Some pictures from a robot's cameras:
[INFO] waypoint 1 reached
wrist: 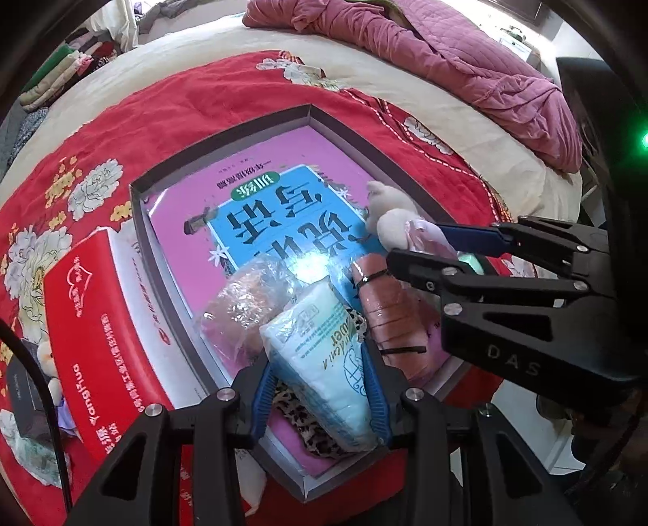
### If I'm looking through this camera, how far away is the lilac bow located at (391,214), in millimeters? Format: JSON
{"estimate_mm": 150}

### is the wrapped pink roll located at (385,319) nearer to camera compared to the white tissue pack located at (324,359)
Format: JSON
{"estimate": false}

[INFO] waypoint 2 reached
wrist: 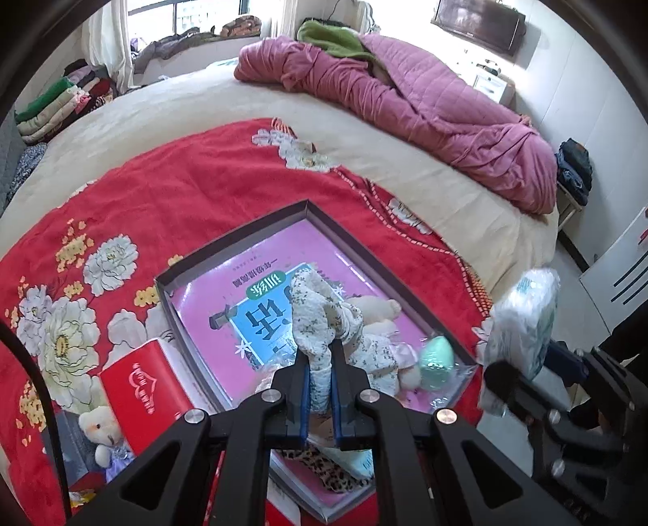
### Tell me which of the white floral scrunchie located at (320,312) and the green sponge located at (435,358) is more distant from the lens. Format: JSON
{"estimate": "green sponge"}

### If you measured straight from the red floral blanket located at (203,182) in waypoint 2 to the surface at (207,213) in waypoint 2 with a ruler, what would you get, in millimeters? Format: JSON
{"estimate_mm": 81}

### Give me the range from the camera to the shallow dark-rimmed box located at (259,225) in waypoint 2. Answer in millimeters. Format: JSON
{"estimate_mm": 306}

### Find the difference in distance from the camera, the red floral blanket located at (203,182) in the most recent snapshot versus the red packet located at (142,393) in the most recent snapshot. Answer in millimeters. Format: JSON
{"estimate_mm": 236}

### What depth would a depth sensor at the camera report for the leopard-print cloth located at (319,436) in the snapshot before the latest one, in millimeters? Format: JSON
{"estimate_mm": 129}

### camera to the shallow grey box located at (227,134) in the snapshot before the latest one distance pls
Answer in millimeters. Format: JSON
{"estimate_mm": 217}

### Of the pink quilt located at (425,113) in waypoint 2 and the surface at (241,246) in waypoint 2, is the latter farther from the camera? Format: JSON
{"estimate": false}

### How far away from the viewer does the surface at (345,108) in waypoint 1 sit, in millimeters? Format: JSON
{"estimate_mm": 291}

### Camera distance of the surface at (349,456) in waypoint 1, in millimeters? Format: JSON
{"estimate_mm": 136}

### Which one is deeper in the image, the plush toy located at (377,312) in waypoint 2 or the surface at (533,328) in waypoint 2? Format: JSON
{"estimate": "plush toy located at (377,312) in waypoint 2"}

